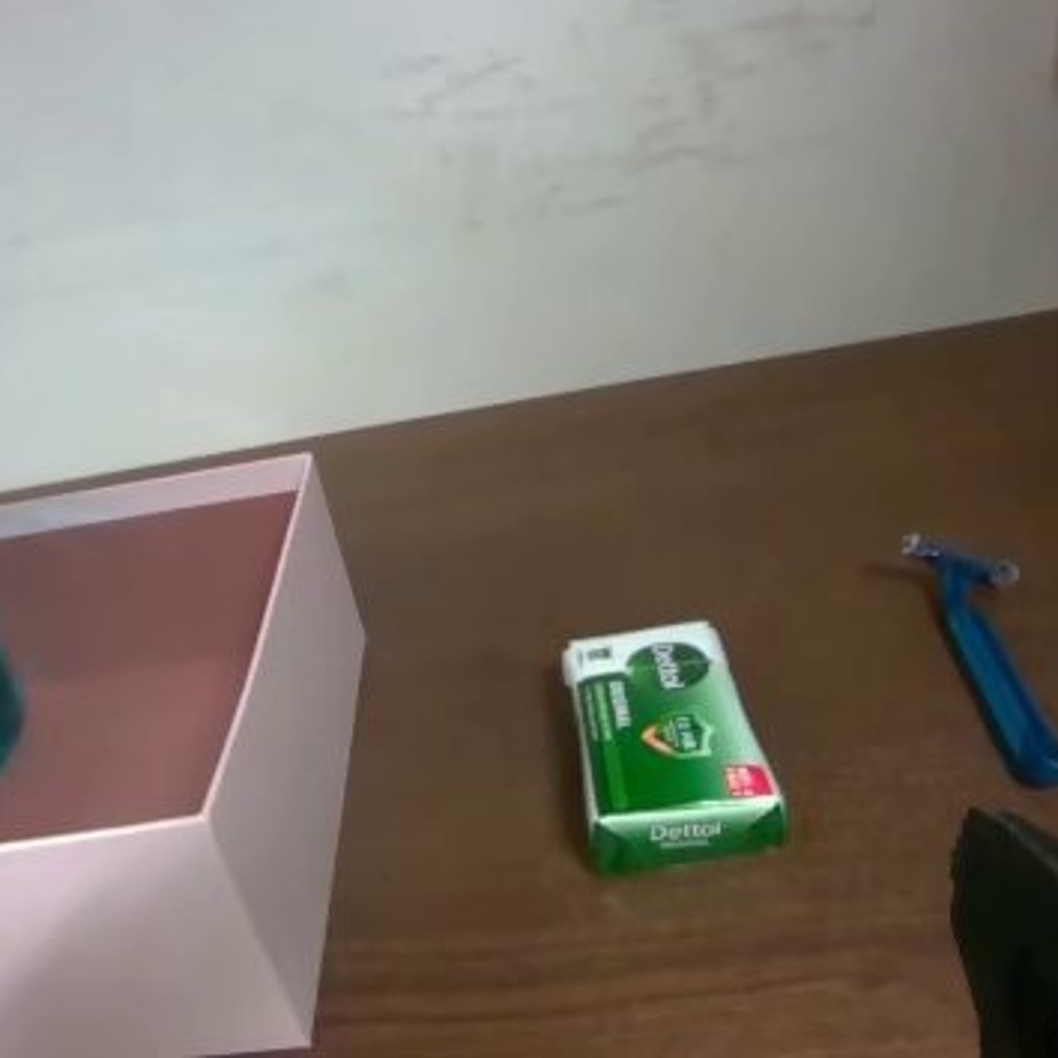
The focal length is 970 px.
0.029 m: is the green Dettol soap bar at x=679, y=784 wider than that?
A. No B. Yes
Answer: B
